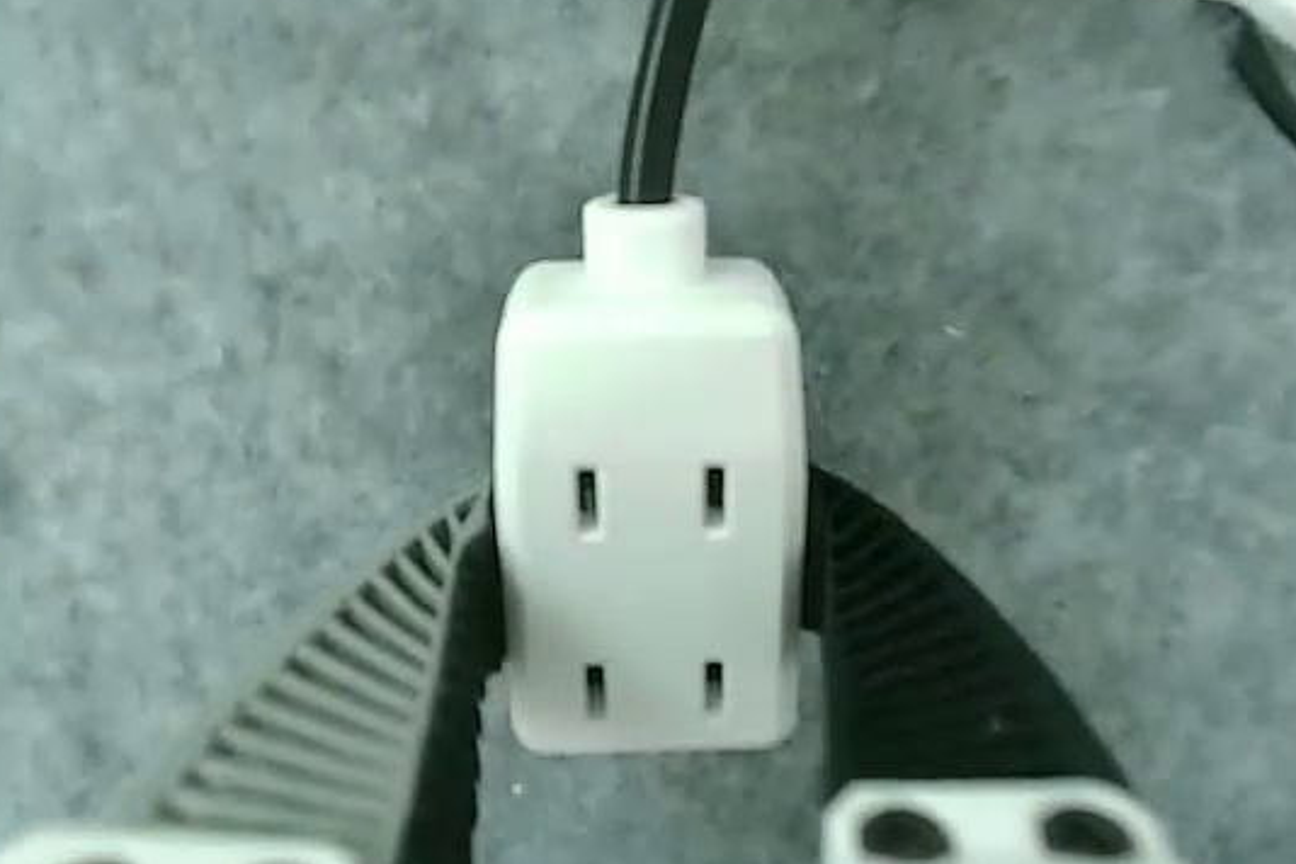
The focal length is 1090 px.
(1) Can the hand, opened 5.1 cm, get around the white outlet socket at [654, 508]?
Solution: yes
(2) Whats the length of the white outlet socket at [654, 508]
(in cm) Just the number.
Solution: 5.6
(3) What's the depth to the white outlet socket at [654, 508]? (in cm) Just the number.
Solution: 10.6
